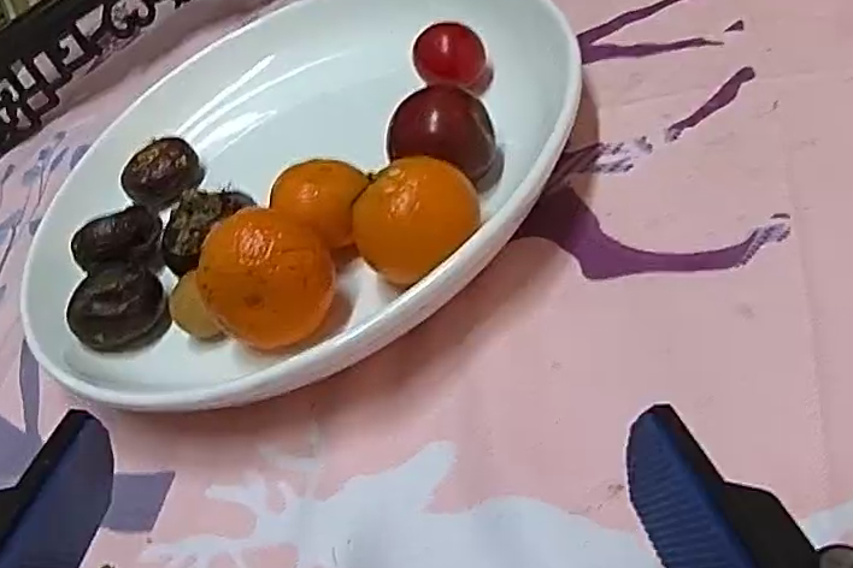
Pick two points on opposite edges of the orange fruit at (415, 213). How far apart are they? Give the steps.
Physical size ≈ 4.0 cm
Edge pixels: (366, 262), (459, 170)
Size in the image = √((459 − 366)² + (262 − 170)²) = 131 px
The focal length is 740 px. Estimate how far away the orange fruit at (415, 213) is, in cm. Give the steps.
Distance = focal length × physical size / size in the image = 740 × 4.0 / 131 = 22.6 cm
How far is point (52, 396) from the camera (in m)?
0.293
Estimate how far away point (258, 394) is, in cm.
20.7
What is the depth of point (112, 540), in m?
0.224
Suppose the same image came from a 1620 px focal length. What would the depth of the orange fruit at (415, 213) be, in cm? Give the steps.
Distance = focal length × physical size / size in the image = 1620 × 4.0 / 131 = 49.5 cm
